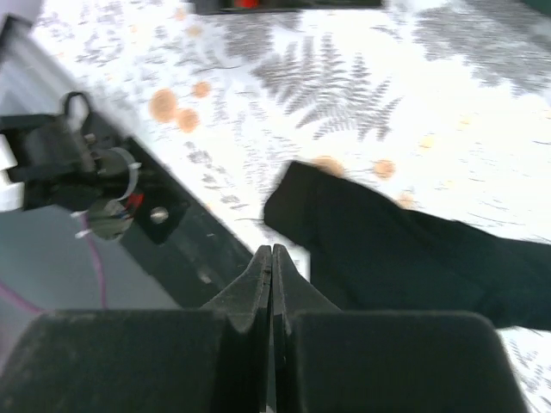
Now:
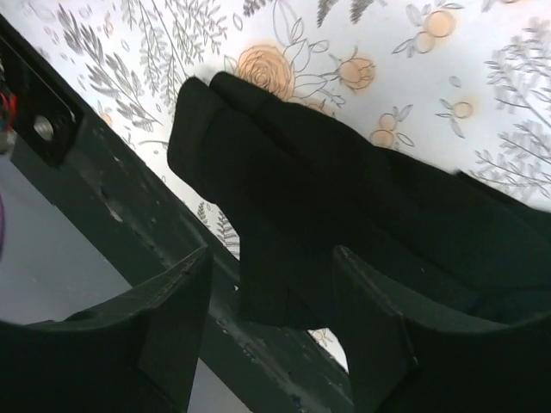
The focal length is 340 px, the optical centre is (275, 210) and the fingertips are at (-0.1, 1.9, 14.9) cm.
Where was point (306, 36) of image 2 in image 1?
[351, 150]
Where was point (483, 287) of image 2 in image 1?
[488, 287]
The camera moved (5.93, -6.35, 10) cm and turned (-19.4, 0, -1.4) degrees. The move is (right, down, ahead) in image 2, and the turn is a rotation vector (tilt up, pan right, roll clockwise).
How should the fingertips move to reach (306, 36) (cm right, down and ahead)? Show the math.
Same point in image 1: (351, 150)
Lens distortion: small
Without the rotation = (351, 150) rotated by (19.4, 0, 1.4) degrees = (364, 21)
Shift in x = 364 - 306 = 58 px
Pixels from centre = 364 - 275 = 89 px
Depth = (focal length * move right - pixels from centre * move ahead) / shift = (340 * 5.93 - 89 * 10) / 58 = (2016.2 - 890) / 58 = 1126.2 / 58 = 19.4 cm
Right of the camera = (x - centre x) * depth / focal length = (306 - 275) * 19.4 / 340 = 1.8 cm
Down from the camera = (y - centre y) * depth / focal length = (36 - 210) * 19.4 / 340 = -9.9 cm
Offset = (right, down, depth) - fingertips = (1.8, -9.9, 19.4) - (-0.1, 1.9, 14.9) = (1.9, -11.8, 4.5) cm
Between the fingers? no
